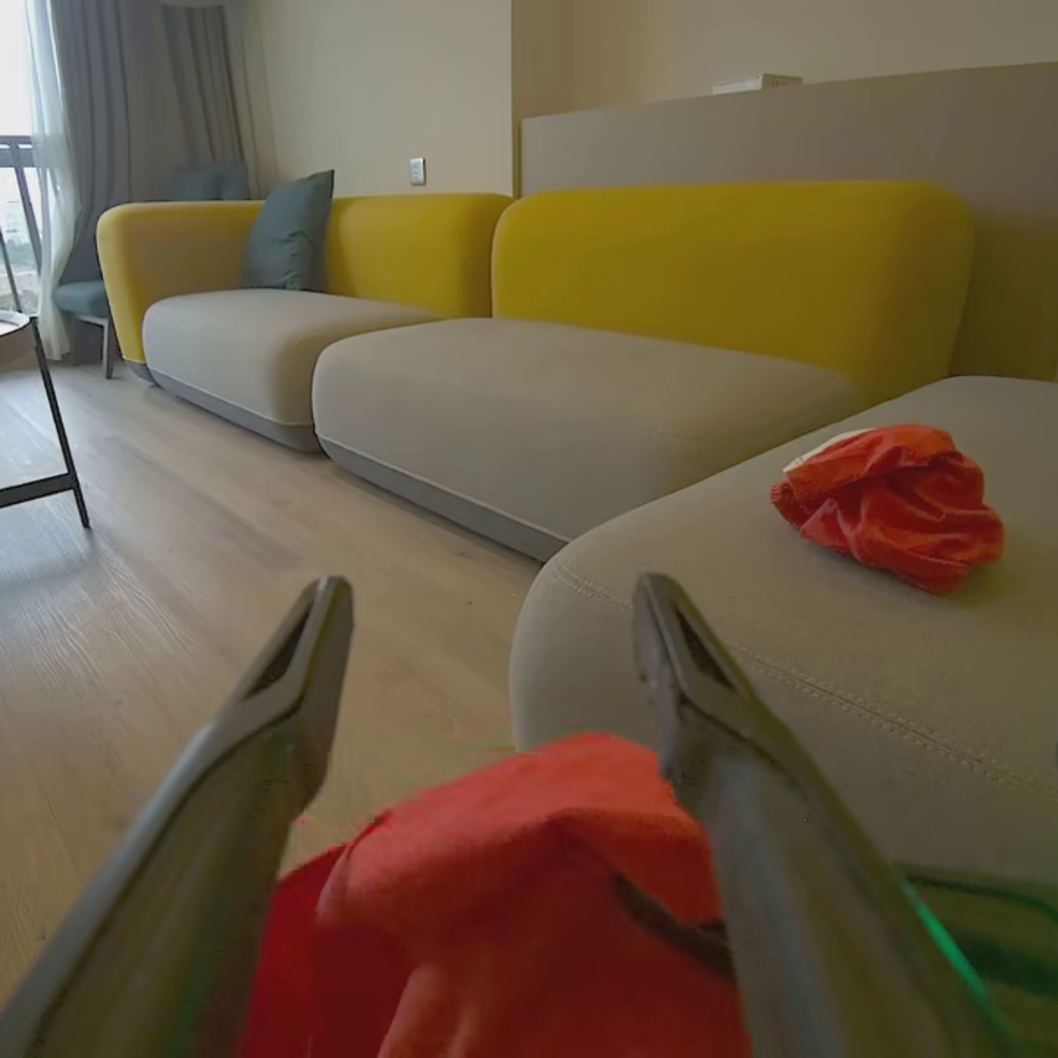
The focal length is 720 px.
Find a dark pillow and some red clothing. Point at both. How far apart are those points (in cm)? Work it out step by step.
Dark pillow: pixel (284, 252), depth ≈ 252.1 cm
Red clothing: pixel (877, 497), depth ≈ 52.9 cm
Gap across the image ≈ 138.6 cm
Depth gap = 252.1 - 52.9 = 199.2 cm
Distance = √(gap across the image² + depth gap²) = √(138.6² + 199.2²) = 242.7 cm
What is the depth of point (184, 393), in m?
2.38
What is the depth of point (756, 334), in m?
1.44
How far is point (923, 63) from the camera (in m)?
1.62
